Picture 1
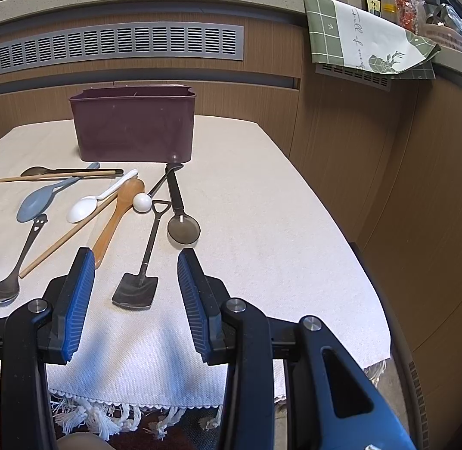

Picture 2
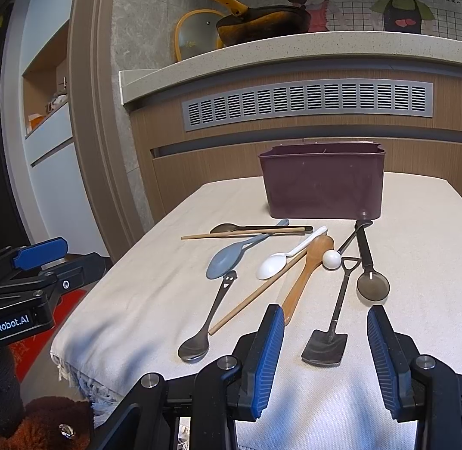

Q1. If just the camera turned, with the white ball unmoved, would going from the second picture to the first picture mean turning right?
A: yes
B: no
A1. A

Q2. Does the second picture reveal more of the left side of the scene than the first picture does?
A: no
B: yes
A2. B

